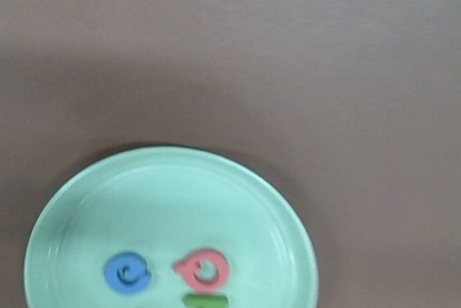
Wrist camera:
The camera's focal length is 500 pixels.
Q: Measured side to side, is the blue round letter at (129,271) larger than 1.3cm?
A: Yes
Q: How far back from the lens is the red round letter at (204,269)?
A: 35.6cm from the camera.
